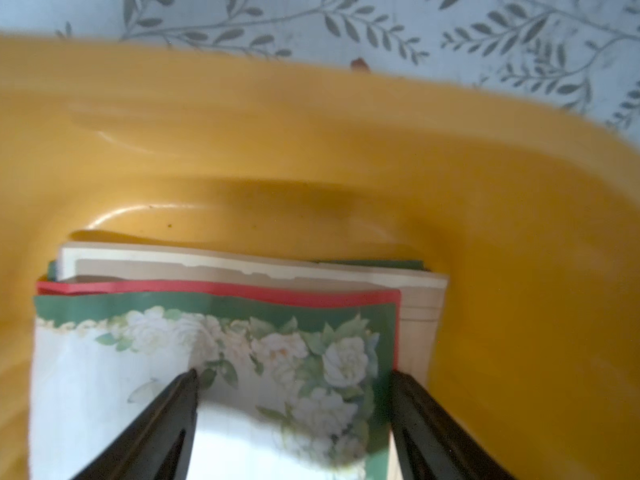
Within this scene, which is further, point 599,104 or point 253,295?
point 599,104

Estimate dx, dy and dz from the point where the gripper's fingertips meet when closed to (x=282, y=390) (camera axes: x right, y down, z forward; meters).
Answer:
(-0.004, -0.006, -0.013)

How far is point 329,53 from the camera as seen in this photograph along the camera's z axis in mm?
93

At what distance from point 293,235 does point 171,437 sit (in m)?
0.062

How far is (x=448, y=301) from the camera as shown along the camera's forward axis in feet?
0.313

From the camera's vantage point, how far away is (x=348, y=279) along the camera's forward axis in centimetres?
8.5

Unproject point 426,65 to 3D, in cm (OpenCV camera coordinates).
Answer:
(3.8, -5.9, 10.0)

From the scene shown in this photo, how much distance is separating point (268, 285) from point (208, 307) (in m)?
0.019

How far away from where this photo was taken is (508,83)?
0.105 meters

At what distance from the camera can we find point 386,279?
8.7 centimetres

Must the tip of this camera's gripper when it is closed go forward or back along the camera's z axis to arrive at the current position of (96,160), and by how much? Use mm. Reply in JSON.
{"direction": "back", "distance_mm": 19}

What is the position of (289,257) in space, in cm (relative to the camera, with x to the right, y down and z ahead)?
(-1.1, 0.5, 9.0)

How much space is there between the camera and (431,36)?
0.099m

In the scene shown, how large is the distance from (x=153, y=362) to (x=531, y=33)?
169 mm

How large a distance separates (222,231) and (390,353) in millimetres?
65

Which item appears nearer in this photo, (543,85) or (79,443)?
(79,443)

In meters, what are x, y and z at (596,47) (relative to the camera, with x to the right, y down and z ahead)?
(0.103, -0.067, 0.109)

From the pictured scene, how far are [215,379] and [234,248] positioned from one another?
0.126 feet

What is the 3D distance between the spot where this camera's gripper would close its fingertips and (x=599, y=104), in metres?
0.152

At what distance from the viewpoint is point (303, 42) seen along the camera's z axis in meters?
0.092

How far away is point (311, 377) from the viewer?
8.2cm

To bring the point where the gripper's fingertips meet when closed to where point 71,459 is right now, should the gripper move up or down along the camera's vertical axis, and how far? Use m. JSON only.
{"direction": "down", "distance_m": 0.017}

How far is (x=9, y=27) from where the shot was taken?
75 millimetres

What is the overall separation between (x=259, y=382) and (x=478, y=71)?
126mm
